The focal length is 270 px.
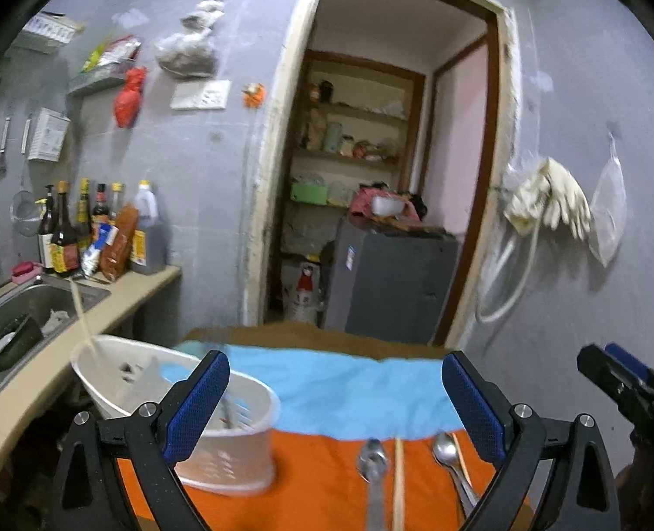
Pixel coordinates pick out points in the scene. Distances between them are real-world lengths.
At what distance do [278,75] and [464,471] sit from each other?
899 millimetres

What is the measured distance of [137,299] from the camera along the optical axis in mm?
486

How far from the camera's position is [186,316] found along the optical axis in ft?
2.466

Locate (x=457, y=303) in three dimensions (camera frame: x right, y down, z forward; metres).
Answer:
(0.465, 0.133, 0.869)

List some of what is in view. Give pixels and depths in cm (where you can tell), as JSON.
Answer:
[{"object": "fork", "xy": [226, 407], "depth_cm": 19.7}, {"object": "white utensil basket", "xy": [227, 446], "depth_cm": 14.2}, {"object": "sink", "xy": [36, 303]}, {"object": "chopstick", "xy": [399, 485], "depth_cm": 20.7}]

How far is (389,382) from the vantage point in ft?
1.209

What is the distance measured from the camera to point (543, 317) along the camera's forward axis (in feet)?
1.901

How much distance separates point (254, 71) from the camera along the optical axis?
1.849 ft

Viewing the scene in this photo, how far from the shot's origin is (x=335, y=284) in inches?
55.34

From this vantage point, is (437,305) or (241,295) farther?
(437,305)

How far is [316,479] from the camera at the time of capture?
21.3 centimetres

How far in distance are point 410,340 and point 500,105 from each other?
1133mm

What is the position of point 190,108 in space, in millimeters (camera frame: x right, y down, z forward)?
(-376, -436, 575)

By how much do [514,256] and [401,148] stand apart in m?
1.425

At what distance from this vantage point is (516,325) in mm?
693

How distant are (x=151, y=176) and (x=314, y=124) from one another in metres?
1.428

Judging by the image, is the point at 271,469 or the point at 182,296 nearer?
the point at 271,469
